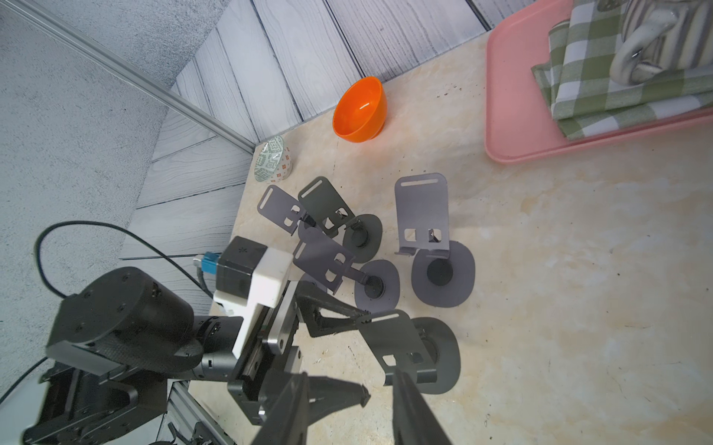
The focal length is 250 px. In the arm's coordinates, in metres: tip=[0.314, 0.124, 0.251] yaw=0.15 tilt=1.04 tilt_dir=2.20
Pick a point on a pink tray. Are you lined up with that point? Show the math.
Pink tray: pixel (523, 135)
Going straight down, the gripper lands at: (492, 361)
Error right in the picture ≈ 0.084 m
Error up in the picture ≈ 0.242 m
Picture right, in the arm's axes = (cos(yaw), sin(yaw)) = (cos(0.15), sin(0.15)) = (0.989, 0.149)
Picture up, in the arm's axes = (-sin(yaw), cos(yaw)) = (-0.149, 0.989)
Move = error right × picture right + error up × picture up = 0.084 × (0.989, 0.149) + 0.242 × (-0.149, 0.989) = (0.047, 0.252) m
New position = tip + move = (0.314, 0.124) + (0.047, 0.252) = (0.361, 0.376) m
Length of the move = √(0.047² + 0.252²) = 0.256 m
Lined up (within 0.02 m)? 0.256 ≥ 0.02, so no
